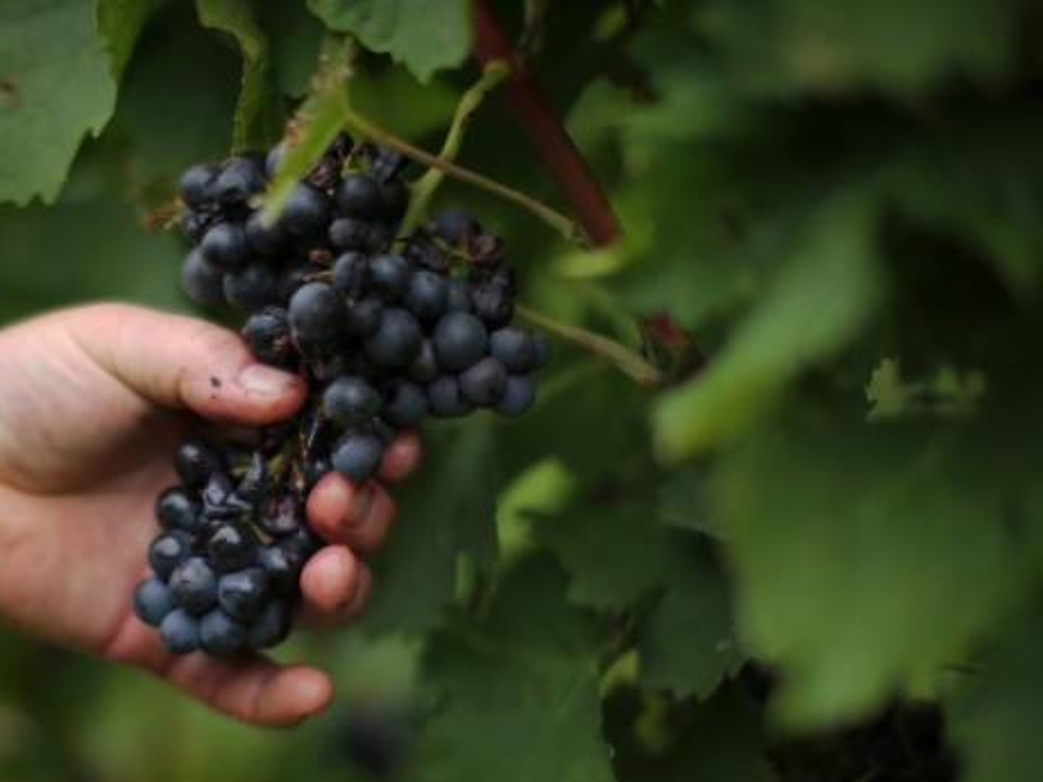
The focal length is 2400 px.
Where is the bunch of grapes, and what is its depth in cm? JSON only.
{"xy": [345, 354], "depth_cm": 57.4}
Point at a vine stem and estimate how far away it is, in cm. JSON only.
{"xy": [465, 175], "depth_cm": 56.2}
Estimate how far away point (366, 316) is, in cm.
55.4
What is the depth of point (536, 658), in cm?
66.7
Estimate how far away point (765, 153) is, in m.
0.47
